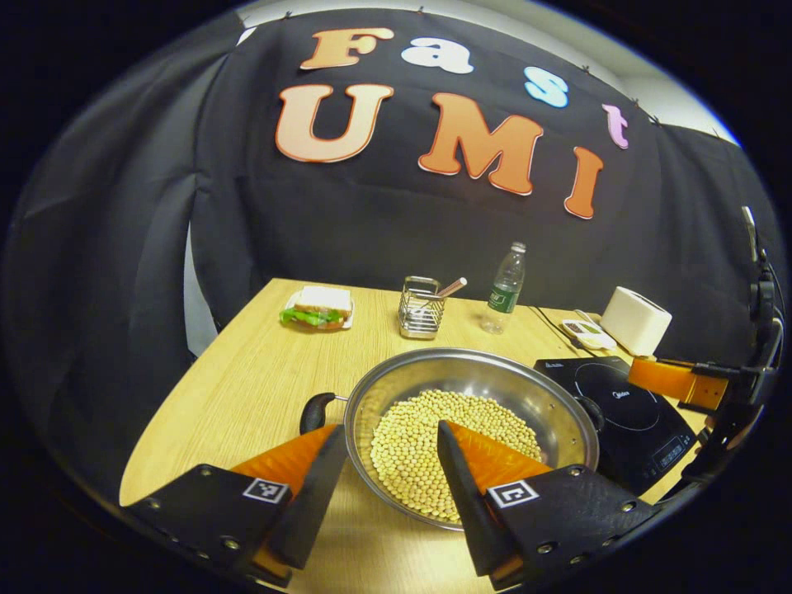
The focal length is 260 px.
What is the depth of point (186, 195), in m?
0.494
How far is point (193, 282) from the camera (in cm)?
63.9
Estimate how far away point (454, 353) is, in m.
0.316
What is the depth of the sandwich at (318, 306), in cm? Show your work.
Real size ≈ 10.9 cm
Endpoints: (290, 303), (351, 311)
Size in the image = √((351 - 290)² + (311 - 303)²) = 62 px
Depth = focal length × real size / size in the image = 260 × 10.9 / 62 = 45.7 cm
